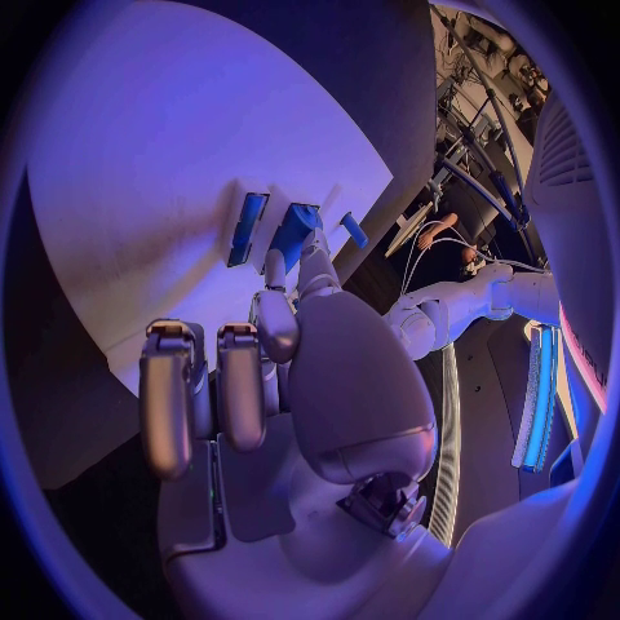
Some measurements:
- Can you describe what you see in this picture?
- A robotic hand reaches toward small blue objects on a white table under purplish light, with another robot arm and some cluttered equipment off to the right.
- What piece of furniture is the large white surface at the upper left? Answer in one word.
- Table
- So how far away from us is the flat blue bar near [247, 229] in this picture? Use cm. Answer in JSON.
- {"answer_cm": 11.4}
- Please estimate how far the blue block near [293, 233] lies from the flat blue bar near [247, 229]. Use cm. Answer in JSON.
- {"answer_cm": 3.5}
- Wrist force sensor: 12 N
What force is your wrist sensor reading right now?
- 12 N
